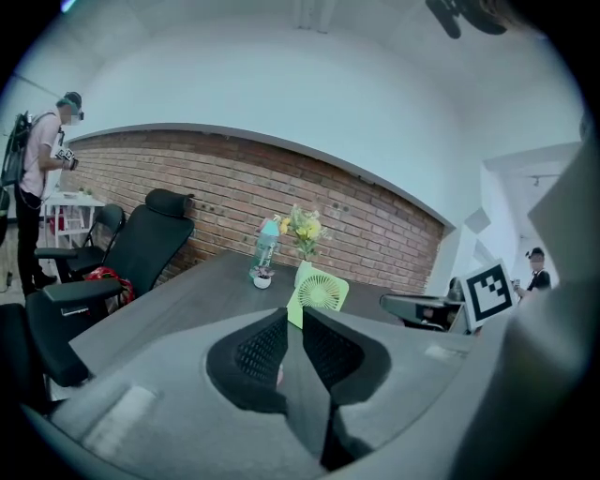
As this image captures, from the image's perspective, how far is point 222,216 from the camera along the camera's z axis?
811mm

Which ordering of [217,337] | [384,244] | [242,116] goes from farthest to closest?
[384,244]
[242,116]
[217,337]

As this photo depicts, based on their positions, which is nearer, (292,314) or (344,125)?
(292,314)

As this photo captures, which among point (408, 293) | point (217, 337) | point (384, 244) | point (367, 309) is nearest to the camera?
point (217, 337)

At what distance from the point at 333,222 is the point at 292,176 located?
383mm

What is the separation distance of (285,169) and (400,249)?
1.028m

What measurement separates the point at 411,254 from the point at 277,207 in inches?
43.53

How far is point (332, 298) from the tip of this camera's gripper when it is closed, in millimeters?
277

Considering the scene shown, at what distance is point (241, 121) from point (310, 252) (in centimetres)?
80.4

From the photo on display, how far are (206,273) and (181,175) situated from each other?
76.0cm

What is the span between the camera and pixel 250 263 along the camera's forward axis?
2.353 ft

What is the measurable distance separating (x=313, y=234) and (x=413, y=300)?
0.450 m

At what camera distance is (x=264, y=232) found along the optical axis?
55.0 centimetres

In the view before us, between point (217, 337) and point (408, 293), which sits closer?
point (217, 337)

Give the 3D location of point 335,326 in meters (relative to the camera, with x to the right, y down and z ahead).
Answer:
(0.023, 0.055, 0.078)

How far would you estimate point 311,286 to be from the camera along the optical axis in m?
0.382

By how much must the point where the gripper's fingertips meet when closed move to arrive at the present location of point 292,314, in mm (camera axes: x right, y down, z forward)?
(-22, 160, 256)

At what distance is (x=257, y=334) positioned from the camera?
0.071 meters

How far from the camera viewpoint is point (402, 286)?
3.298 feet

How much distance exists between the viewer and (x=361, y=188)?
0.876m

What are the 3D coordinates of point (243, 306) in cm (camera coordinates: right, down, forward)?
(-15.9, 19.7, 37.2)

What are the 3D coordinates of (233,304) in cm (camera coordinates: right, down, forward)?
(-18.4, 19.0, 36.5)

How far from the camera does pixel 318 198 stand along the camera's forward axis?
2.814ft

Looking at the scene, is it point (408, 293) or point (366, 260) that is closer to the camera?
point (366, 260)

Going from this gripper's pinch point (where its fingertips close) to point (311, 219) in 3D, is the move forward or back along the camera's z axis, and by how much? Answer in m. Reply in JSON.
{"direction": "forward", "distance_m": 0.457}

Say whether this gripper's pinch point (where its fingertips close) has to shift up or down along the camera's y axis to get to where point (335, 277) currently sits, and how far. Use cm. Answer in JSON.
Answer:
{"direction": "down", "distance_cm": 5.5}

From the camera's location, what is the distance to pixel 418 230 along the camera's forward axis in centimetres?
96.3
